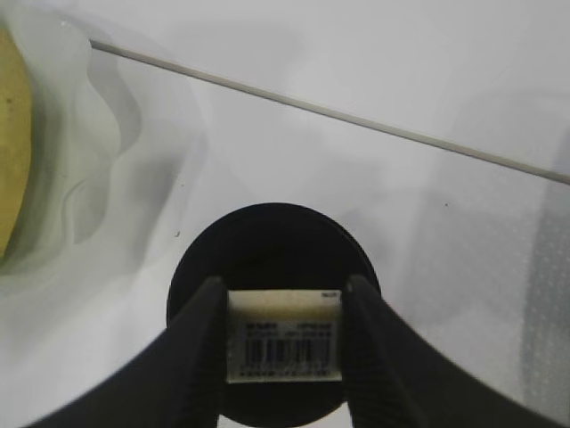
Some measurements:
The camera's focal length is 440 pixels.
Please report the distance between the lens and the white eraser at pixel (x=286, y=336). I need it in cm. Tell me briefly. The white eraser at pixel (x=286, y=336) is at a depth of 11.0 centimeters.
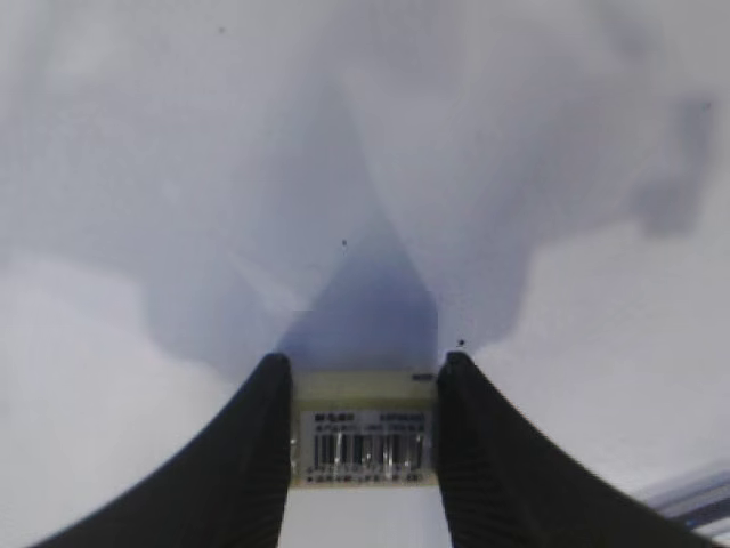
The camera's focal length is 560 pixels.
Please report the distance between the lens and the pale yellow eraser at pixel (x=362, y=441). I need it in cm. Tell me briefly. The pale yellow eraser at pixel (x=362, y=441) is at a depth of 11.3 centimeters.
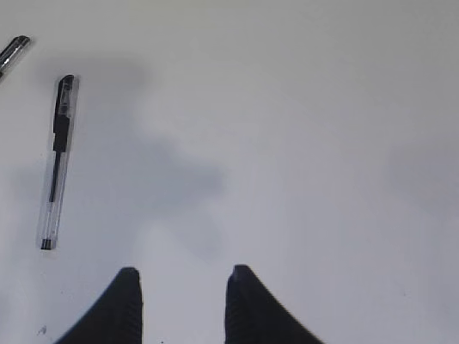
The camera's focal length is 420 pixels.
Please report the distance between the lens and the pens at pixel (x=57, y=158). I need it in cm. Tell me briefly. The pens at pixel (x=57, y=158) is at a depth of 35.7 centimeters.
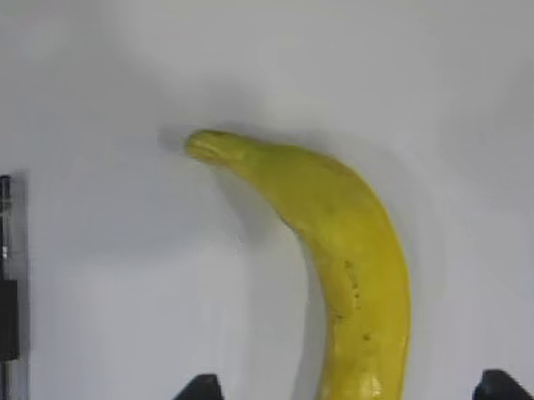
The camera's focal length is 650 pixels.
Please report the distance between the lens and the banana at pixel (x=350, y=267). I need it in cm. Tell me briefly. The banana at pixel (x=350, y=267) is at a depth of 23.9 centimeters.
